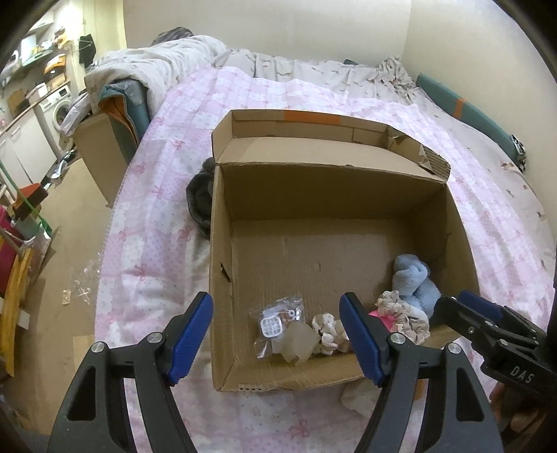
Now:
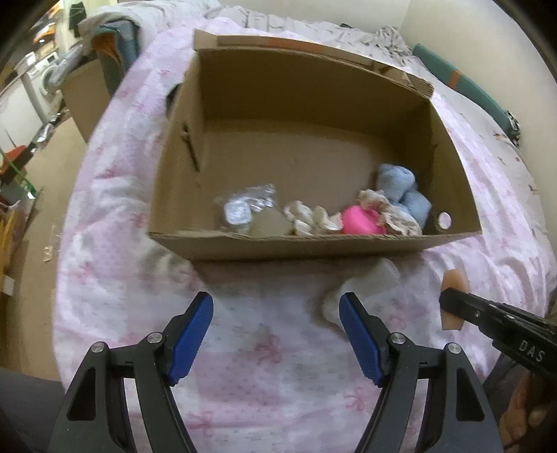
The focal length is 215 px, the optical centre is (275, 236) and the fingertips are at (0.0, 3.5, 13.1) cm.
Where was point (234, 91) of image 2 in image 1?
[258, 199]
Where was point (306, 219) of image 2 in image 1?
[330, 330]
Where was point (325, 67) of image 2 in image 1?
[345, 172]
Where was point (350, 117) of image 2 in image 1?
[368, 209]
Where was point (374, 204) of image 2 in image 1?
[389, 312]
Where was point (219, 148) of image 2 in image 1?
[247, 255]
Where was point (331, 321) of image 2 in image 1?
[348, 408]
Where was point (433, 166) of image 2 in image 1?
[446, 254]
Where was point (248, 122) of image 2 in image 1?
[272, 223]
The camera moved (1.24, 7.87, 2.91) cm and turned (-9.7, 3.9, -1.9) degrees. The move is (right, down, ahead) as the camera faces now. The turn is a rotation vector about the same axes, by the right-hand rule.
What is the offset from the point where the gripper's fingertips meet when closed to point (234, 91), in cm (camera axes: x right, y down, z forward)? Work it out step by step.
Match in image 1: (258, 199)
Lens distortion: too large to triangulate
Depth by eye ~ 19.3 cm
Right of the camera ~ -4.5 cm
Down from the camera ~ -15.9 cm
From the fingertips = (right, down, depth) - fingertips = (-4.5, -15.9, 19.3) - (0.0, 3.5, 13.1) = (-4.5, -19.4, 6.2) cm
Between the fingers? no
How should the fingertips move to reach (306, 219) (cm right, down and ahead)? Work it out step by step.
Match in image 1: (330, 330)
Lens distortion: too large to triangulate
Depth by eye ~ 18.9 cm
Right of the camera = (x - centre x) * depth / focal length = (306 - 275) * 18.9 / 215 = 2.7 cm
Down from the camera = (y - centre y) * depth / focal length = (219 - 236) * 18.9 / 215 = -1.5 cm
From the fingertips = (right, down, depth) - fingertips = (2.7, -1.5, 18.9) - (0.0, 3.5, 13.1) = (2.7, -5.0, 5.8) cm
Between the fingers? no
